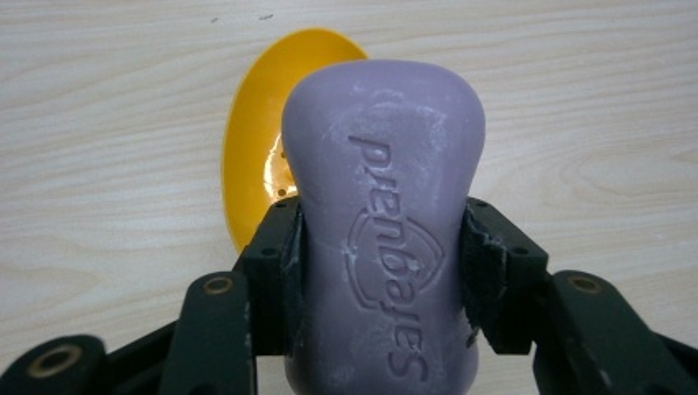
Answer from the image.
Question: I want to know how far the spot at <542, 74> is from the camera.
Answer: Around 24.3 centimetres.

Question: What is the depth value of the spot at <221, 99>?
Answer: Maybe 21.5 centimetres.

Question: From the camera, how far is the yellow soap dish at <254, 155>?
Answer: Roughly 16.7 centimetres.

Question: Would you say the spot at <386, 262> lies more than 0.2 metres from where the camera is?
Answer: No.

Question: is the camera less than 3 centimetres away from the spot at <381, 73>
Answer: No.

